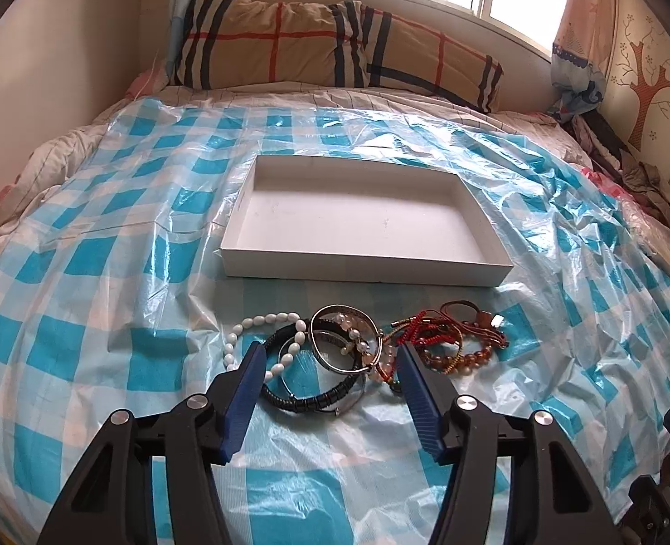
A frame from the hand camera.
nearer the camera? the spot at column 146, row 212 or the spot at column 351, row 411 the spot at column 351, row 411
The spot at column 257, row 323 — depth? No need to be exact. roughly 22 cm
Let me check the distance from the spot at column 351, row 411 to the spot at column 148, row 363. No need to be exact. roughly 16 cm
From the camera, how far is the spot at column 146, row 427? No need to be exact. roughly 6 cm
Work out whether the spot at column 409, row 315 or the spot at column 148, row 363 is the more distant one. the spot at column 409, row 315
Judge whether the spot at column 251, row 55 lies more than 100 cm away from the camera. no
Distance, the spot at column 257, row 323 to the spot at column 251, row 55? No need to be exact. roughly 85 cm
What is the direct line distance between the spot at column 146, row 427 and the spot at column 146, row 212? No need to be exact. roughly 30 cm
